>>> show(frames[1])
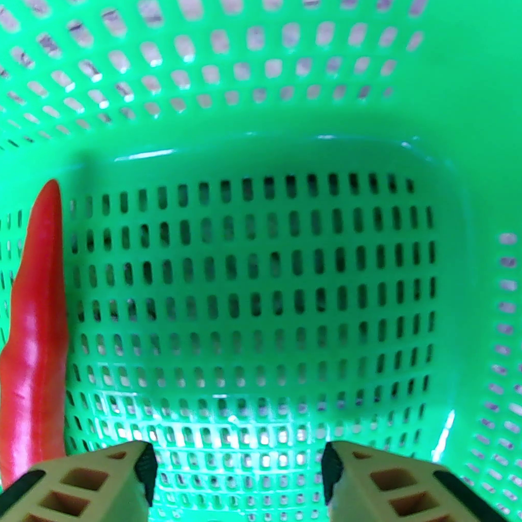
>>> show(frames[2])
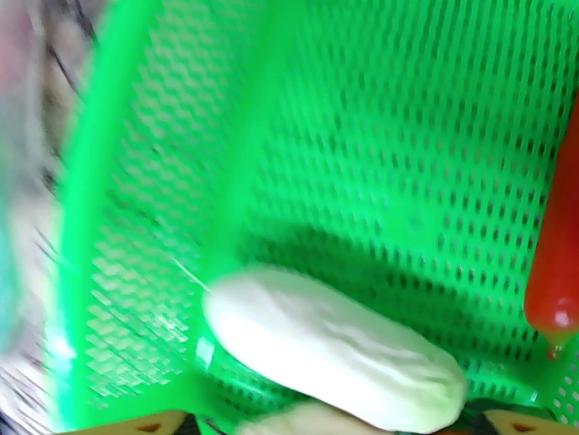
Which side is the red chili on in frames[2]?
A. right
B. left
A
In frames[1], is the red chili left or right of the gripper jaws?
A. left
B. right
A
